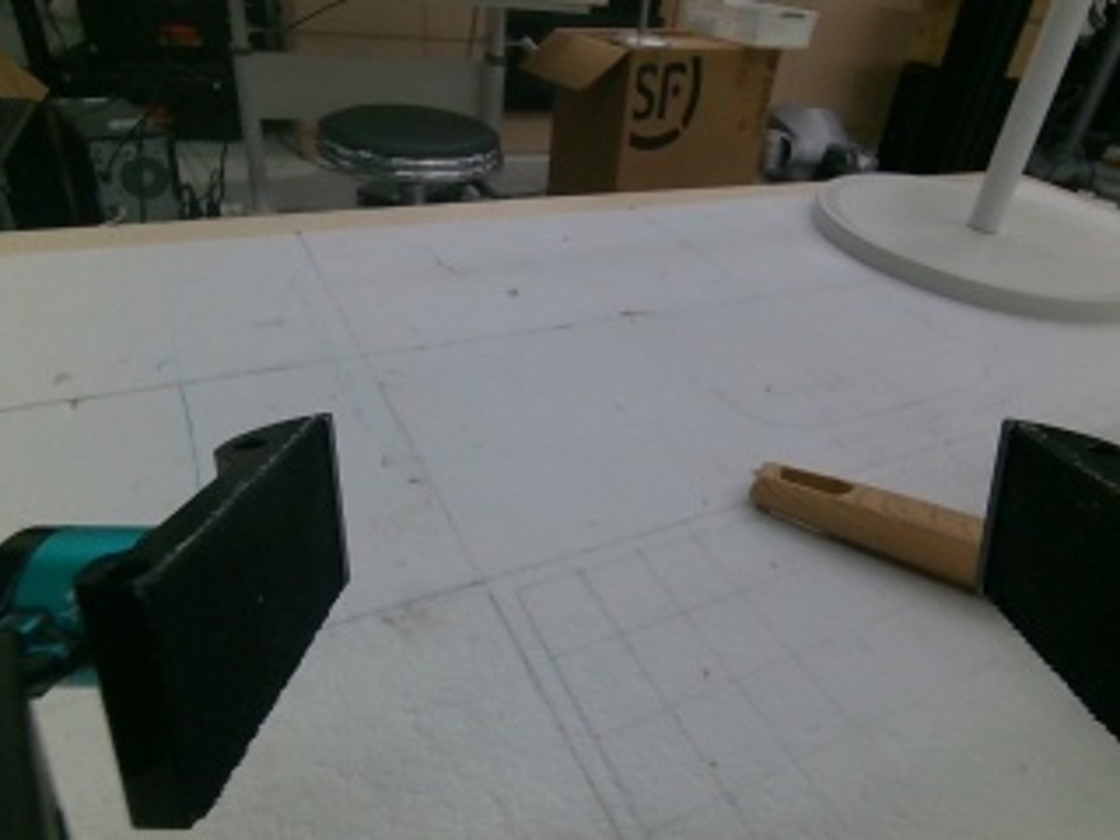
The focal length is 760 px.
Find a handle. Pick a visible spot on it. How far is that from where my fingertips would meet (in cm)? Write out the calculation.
Where the fingertips would meet: pixel (657, 462), depth ≈ 11.2 cm
Handle: pixel (911, 530), depth ≈ 22.2 cm
Ahead = object depth − fingertip depth = 22.2 − 11.2 = 11.0 cm
Right of the fingertips ≈ 8.5 cm
Down from the fingertips ≈ 2.6 cm
Distance = √(ahead² + right² + down²) = √(11.0² + 8.5² + 2.6²) = 14.1 cm
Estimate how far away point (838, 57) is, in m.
2.374
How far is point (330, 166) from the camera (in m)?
1.235
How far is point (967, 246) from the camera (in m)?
0.449
